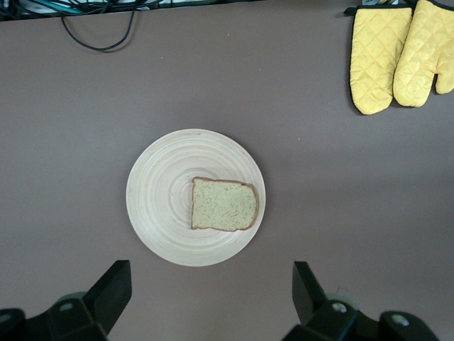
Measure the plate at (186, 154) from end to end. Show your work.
Physical size ≈ 30.4 cm
Opposite edges: (126, 197), (264, 197)
Size in pixels = 264 - 126 = 138 px
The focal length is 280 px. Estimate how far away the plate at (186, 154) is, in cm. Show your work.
Distance from the camera = focal length * physical size / size in pixels = 280 * 30.4 / 138 = 61.7 cm
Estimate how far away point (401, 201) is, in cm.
64.9
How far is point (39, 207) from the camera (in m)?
0.617
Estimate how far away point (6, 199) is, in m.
0.612
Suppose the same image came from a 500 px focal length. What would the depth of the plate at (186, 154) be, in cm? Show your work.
Distance from the camera = focal length * physical size / size in pixels = 500 * 30.4 / 138 = 110.1 cm
